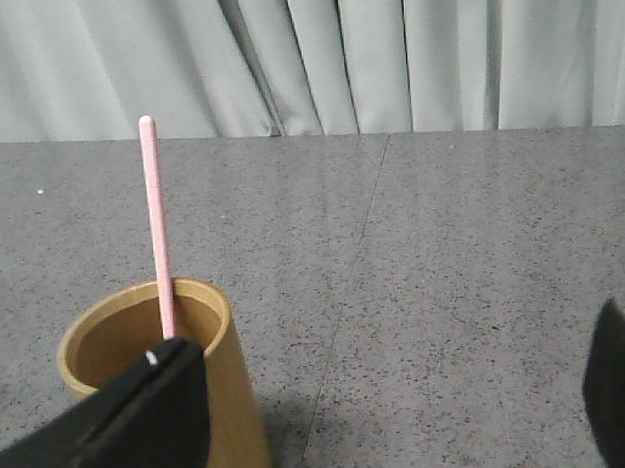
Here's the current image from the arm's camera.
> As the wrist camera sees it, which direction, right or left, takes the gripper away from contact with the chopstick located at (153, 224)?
Right
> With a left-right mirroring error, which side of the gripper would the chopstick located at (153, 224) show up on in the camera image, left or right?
Right
